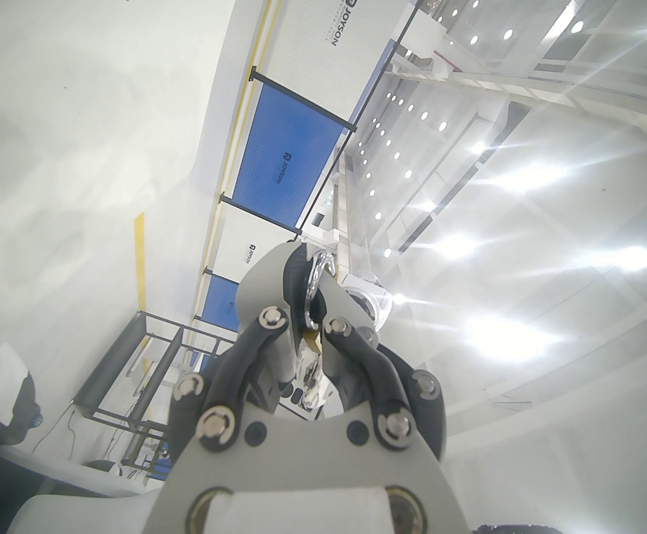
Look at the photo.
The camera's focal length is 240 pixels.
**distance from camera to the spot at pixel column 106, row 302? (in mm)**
The depth is 1519mm.

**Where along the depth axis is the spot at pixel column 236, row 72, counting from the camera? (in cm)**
It's 205.7cm away.

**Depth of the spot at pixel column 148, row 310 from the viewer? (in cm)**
Roughly 231.2cm.

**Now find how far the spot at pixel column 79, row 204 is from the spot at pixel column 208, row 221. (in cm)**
About 323.6cm, straight-line.

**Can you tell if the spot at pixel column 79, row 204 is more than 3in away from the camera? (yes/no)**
Yes

